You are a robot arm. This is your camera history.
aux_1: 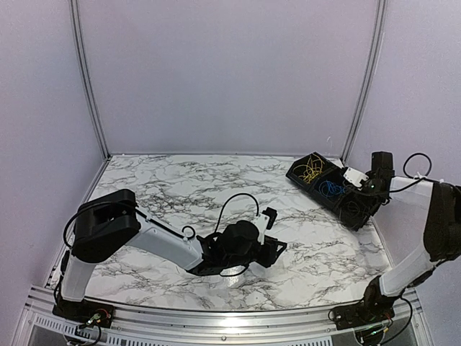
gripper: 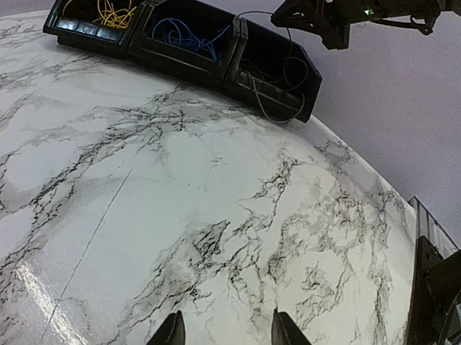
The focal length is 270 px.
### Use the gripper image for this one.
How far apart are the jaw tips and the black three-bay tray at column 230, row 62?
About 28.4 centimeters straight-line.

